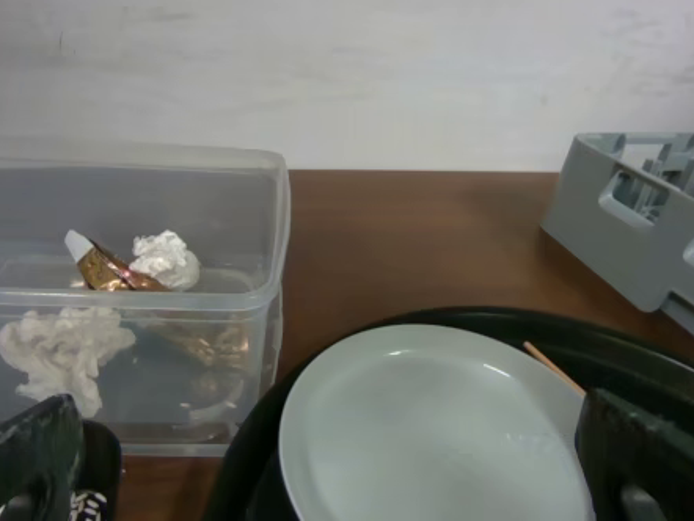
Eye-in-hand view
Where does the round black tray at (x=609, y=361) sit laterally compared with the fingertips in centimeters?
19.7 to the right

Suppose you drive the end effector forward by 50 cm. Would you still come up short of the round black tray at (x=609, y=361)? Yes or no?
No

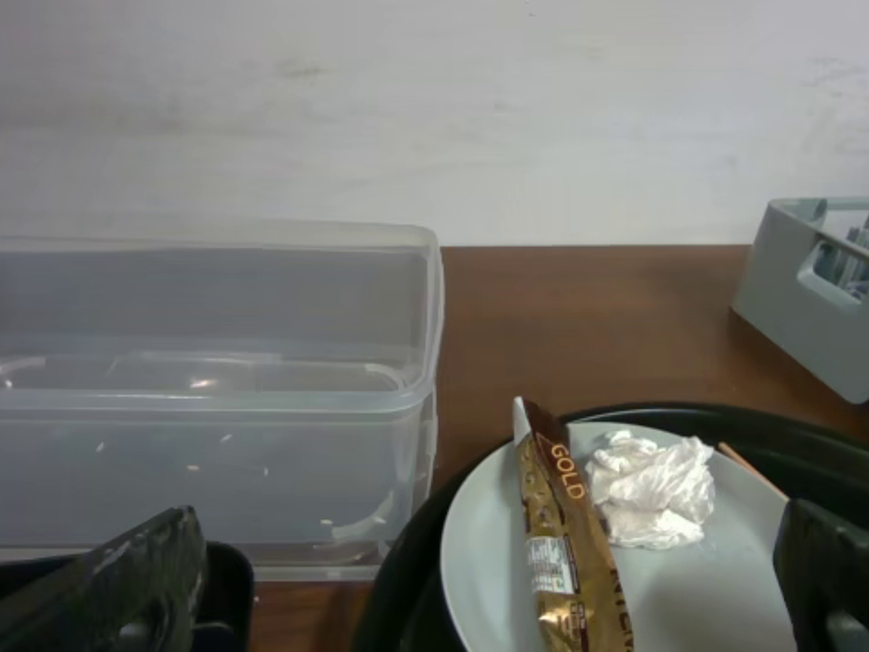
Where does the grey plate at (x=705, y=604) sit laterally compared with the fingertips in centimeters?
9.9 to the right

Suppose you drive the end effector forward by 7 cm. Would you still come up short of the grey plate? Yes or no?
Yes

